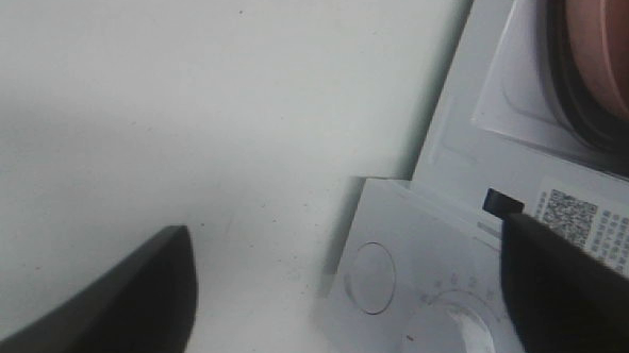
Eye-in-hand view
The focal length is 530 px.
Q: Which half of the picture (right or left) would you mask so that the part of the plate seen at (601, 11) disappears?
A: Right
Q: Sweeping your eyes across from the right edge, would the dial seen at (447, 342) be seen before or after the midpoint?
A: Before
